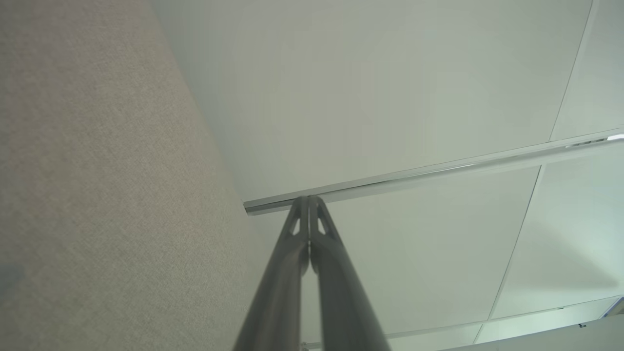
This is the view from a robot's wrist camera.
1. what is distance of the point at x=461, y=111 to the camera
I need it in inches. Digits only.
26.6
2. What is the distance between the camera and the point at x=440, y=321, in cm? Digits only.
127.7
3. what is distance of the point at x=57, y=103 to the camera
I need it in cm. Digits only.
15.3
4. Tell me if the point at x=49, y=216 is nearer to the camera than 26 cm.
yes
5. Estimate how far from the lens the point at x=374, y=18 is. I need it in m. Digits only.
0.544
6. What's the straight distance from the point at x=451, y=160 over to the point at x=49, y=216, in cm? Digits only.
86.9
